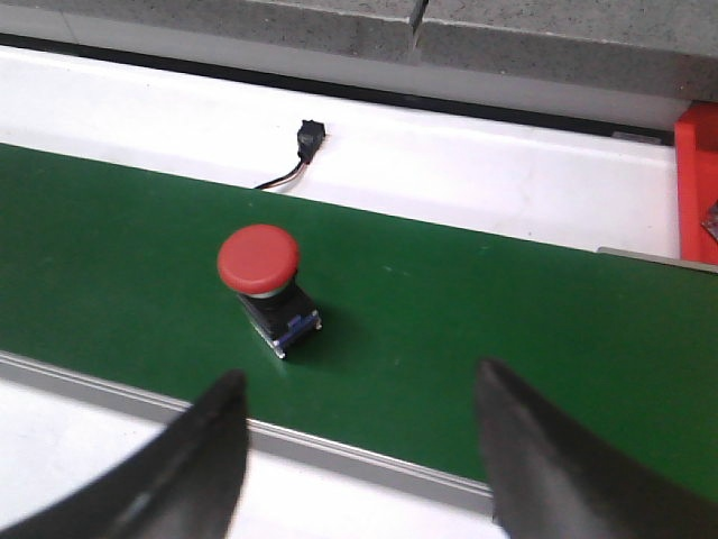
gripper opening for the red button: 4 centimetres.
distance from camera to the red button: 25 centimetres.
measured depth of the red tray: 44 centimetres.
